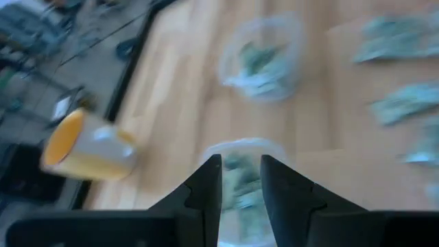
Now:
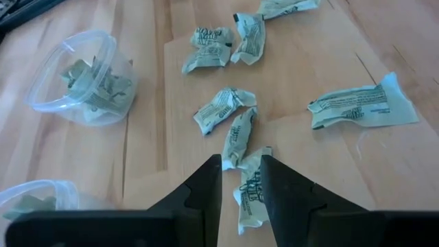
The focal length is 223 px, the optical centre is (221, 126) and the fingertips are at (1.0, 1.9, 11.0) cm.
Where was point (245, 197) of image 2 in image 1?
out of view
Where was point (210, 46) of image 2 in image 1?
[399, 36]
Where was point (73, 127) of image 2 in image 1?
[233, 98]
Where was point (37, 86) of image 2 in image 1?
[222, 59]
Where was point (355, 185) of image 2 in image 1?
out of view
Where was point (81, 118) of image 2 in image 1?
[243, 91]
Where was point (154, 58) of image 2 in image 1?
[317, 42]
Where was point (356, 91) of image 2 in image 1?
out of view
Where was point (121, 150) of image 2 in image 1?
[289, 125]
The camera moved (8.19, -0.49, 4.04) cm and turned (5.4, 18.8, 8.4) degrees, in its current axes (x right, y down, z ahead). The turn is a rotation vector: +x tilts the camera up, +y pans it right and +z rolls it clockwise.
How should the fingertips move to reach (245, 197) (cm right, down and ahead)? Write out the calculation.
Match in image 1: out of view, so can't triangulate
Depth ≈ 13.8 cm
Right of the camera = (x - centre x) * depth / focal length = (245 - 221) * 13.8 / 223 = 1.5 cm
Down from the camera = (y - centre y) * depth / focal length = (197 - 126) * 13.8 / 223 = 4.4 cm
From the fingertips = (right, down, depth) - fingertips = (1.5, 4.4, 13.8) - (1.0, 1.9, 11.0) = (0.5, 2.5, 2.8) cm
Between the fingers? no
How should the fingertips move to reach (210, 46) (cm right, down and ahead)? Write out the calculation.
Match in image 1: (399, 36)
Lens distortion: small
With the camera's turn undone = (399, 36) rotated by (-5.4, -18.8, -8.4) degrees = (288, 56)
Shift in x = 288 - 210 = 78 px
Pixels from centre = 288 - 221 = 67 px
Depth = (focal length * move right - pixels from centre * move ahead) / shift = (223 * 8.19 - 67 * 4.04) / 78 = (1826.37 - 270.68) / 78 = 1555.69 / 78 = 19.9 cm
Right of the camera = (x - centre x) * depth / focal length = (210 - 221) * 19.9 / 223 = -1.0 cm
Down from the camera = (y - centre y) * depth / focal length = (46 - 126) * 19.9 / 223 = -7.1 cm
From the fingertips = (right, down, depth) - fingertips = (-1.0, -7.1, 19.9) - (1.0, 1.9, 11.0) = (-2.0, -9.0, 8.9) cm
Between the fingers? no
